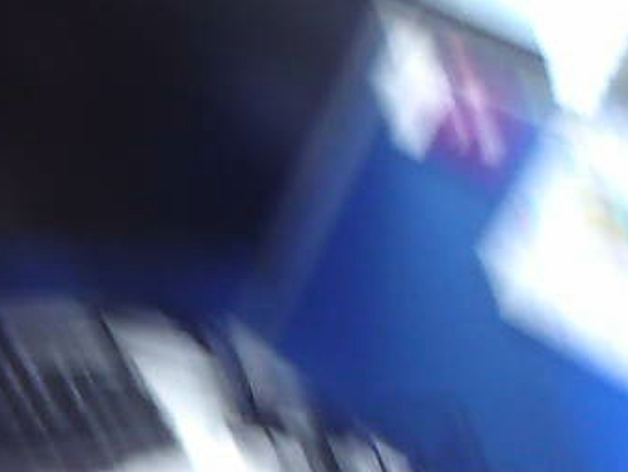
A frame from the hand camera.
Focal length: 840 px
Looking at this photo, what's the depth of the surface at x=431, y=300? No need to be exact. 93 cm
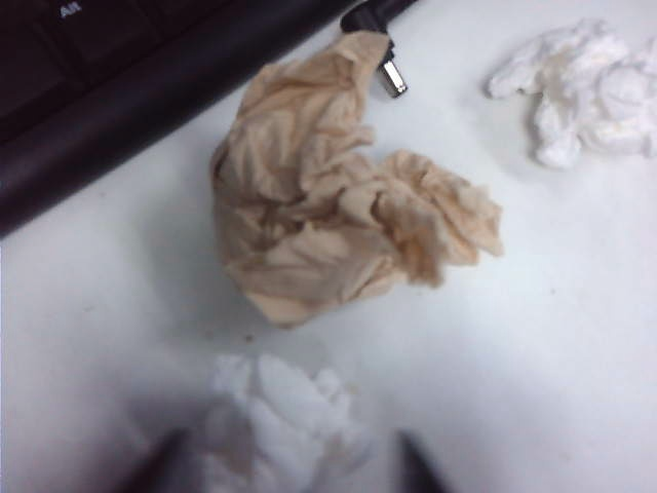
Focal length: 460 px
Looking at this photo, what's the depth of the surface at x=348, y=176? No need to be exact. 10 cm
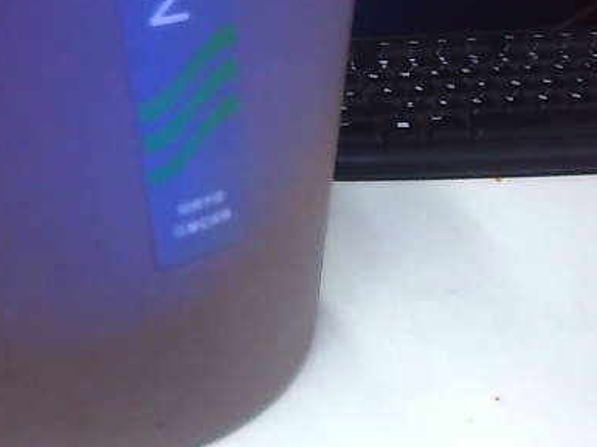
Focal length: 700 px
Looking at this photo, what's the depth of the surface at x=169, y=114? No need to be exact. 16 cm
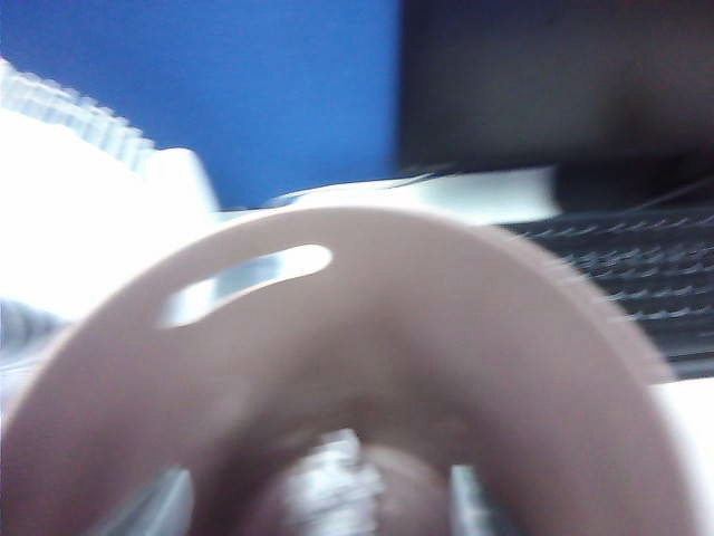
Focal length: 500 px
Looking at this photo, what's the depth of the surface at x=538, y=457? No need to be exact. 23 cm
